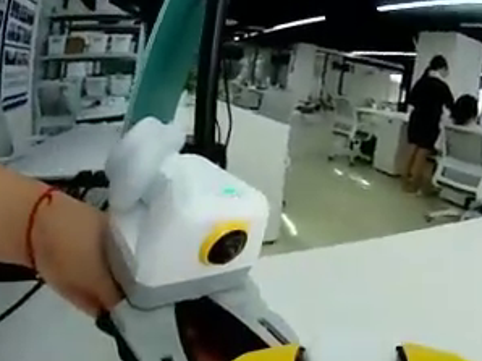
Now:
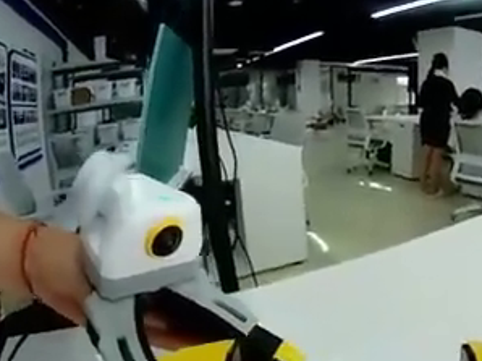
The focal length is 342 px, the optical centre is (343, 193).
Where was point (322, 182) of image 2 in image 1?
[303, 165]
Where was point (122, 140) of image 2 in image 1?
[109, 94]
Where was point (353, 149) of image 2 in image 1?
[337, 137]
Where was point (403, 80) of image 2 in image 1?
[397, 77]
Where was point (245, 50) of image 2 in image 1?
[244, 24]
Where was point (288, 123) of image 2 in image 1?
[277, 102]
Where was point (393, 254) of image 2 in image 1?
[380, 246]
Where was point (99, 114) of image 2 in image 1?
[90, 66]
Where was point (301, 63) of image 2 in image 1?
[298, 45]
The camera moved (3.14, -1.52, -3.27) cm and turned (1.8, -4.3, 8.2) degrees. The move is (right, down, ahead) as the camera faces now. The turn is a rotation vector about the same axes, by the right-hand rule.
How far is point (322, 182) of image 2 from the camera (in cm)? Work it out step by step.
In image 1: (303, 165)
Lens distortion: small
With the camera's turn undone = (303, 165) rotated by (-1.8, 4.3, -8.2) degrees = (326, 180)
Parallax in x = 326 - 322 = 4 px, too small to triangulate
Depth by eye: about 403.1 cm
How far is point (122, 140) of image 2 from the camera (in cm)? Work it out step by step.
In image 1: (109, 94)
Lens distortion: too large to triangulate
Depth by eye: about 343.2 cm
